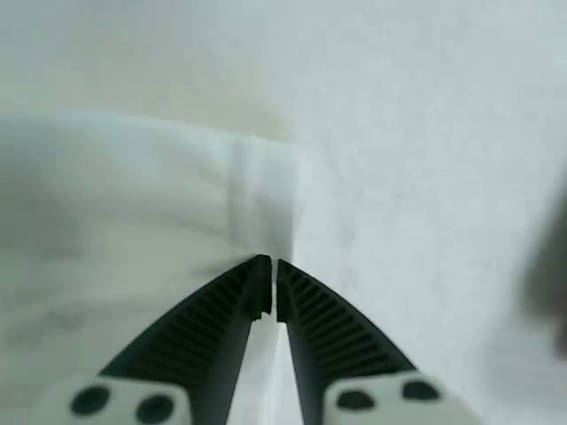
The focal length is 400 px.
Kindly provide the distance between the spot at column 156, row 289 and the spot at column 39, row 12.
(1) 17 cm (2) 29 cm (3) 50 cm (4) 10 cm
4

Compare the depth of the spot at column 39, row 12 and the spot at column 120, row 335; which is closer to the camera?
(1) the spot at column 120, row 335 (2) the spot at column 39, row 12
2

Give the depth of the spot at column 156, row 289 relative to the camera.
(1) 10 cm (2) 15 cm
2

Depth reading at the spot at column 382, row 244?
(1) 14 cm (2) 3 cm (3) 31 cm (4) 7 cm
1

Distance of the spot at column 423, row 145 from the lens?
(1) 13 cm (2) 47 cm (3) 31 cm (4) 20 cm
1

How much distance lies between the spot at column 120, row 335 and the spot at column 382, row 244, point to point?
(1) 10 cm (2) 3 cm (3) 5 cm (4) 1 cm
1

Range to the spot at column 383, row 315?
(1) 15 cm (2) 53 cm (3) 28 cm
1

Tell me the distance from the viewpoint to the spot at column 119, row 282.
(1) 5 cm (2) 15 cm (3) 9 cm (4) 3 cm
2

